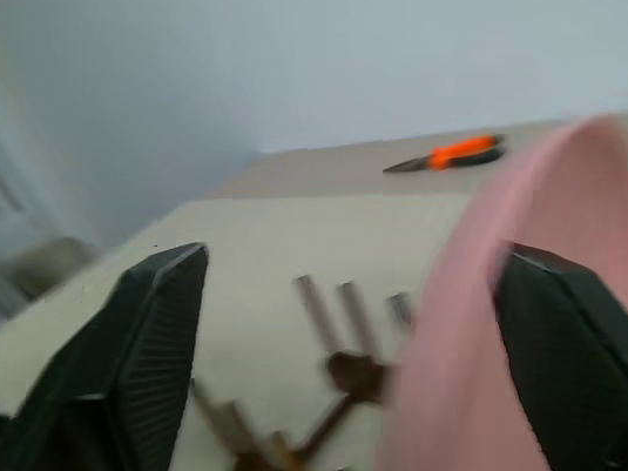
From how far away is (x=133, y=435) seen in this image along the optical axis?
0.203ft

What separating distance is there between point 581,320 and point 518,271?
0.063 ft

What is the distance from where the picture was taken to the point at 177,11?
34.11 inches

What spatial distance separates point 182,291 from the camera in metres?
0.083

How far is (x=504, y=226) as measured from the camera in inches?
3.83

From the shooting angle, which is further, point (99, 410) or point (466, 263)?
point (466, 263)

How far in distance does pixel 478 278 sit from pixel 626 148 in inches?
4.32

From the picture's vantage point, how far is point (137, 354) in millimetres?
64

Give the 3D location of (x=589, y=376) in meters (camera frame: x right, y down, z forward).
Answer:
(0.040, 0.020, 0.068)

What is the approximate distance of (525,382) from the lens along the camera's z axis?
0.085m

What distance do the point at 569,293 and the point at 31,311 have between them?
777mm

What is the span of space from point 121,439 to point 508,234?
0.262 feet

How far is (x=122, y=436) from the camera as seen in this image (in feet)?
0.198

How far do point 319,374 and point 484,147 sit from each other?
1.296ft

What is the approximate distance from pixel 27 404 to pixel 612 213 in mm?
188

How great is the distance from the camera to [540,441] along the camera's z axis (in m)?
0.081

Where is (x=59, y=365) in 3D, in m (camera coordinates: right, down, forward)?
(-0.034, 0.018, 0.061)

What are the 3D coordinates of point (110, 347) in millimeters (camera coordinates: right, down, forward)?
(-28, 15, 62)

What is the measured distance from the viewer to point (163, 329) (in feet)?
0.240
